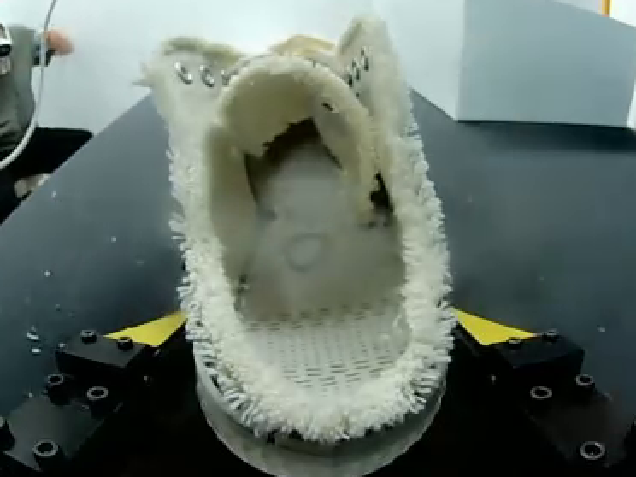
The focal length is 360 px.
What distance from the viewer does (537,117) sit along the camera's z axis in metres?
0.331

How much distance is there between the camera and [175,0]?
3.811ft

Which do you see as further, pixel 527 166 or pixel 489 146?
pixel 489 146

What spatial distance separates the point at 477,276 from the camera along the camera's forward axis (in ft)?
0.498

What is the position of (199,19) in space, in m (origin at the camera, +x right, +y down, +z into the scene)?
(-0.499, -0.882, 1.230)

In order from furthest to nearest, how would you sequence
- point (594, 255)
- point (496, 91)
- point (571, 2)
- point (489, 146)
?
1. point (571, 2)
2. point (496, 91)
3. point (489, 146)
4. point (594, 255)

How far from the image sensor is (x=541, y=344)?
0.246 feet

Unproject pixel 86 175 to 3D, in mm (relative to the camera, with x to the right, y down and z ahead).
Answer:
(-189, -45, 248)

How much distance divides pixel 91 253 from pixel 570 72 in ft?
1.528

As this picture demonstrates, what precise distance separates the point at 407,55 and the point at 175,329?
1.501 feet

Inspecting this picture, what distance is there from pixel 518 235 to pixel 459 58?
208 millimetres

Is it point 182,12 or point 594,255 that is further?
point 182,12

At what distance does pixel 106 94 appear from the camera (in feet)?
4.468

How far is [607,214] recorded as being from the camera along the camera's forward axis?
7.21 inches

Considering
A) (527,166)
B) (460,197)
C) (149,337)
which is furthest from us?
(527,166)

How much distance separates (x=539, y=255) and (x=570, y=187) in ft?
0.330

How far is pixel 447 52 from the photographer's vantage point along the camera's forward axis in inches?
12.39

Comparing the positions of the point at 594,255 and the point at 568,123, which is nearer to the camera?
the point at 594,255

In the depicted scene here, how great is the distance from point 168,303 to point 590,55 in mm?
464

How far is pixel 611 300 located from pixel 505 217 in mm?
80

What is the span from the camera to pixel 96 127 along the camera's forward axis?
144.8 centimetres

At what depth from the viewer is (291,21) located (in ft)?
4.198

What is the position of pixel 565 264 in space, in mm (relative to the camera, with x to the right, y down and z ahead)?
(123, 17, 151)
